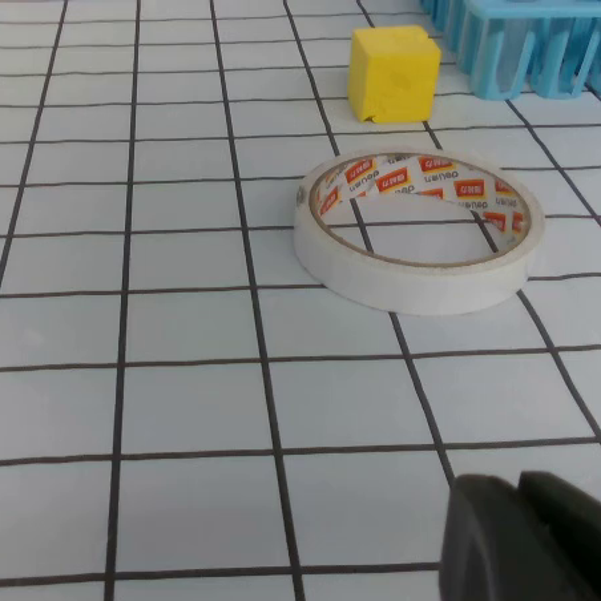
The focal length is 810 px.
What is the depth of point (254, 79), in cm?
47.3
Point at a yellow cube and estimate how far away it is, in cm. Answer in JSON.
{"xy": [394, 65], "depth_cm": 40.4}
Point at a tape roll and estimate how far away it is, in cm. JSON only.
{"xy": [394, 180], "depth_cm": 36.5}
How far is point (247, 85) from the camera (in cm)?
46.6
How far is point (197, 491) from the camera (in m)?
0.239
